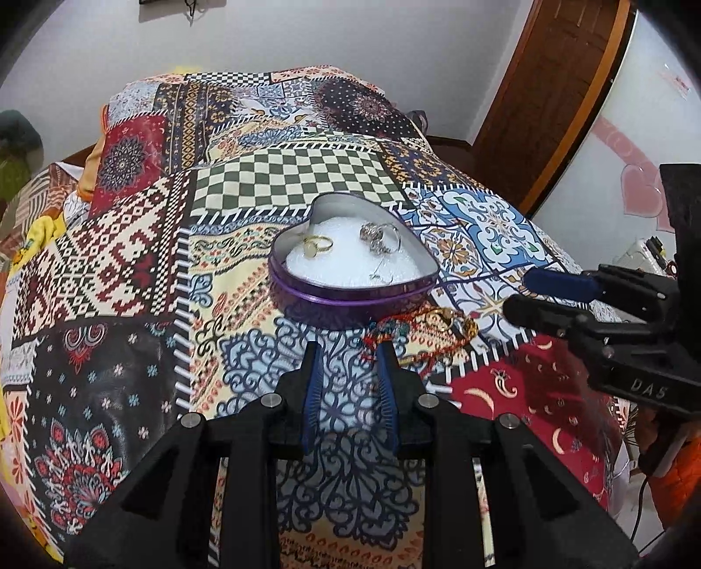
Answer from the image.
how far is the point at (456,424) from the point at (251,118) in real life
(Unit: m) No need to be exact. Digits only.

0.53

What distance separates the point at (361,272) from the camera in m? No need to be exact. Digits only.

0.16

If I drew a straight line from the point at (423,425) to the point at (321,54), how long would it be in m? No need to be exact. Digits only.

1.55

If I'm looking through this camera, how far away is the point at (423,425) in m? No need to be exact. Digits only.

0.07

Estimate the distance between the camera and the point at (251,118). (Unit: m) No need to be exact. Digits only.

0.41

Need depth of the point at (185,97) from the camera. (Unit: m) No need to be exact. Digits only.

0.38

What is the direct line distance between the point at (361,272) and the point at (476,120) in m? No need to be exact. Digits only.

2.28

